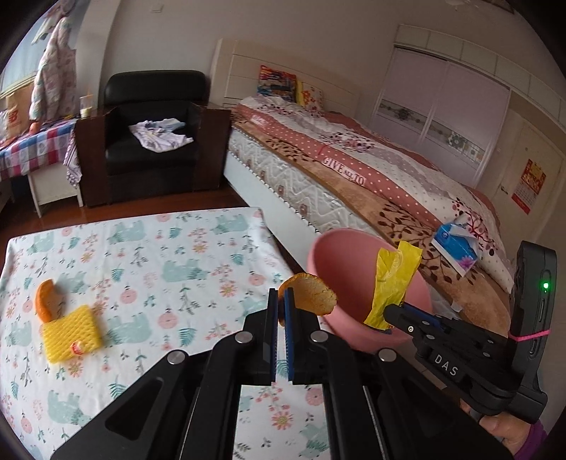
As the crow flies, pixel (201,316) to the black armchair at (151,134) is 116.5cm.
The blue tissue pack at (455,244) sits 42.3cm from the camera.
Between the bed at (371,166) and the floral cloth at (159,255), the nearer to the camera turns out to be the floral cloth.
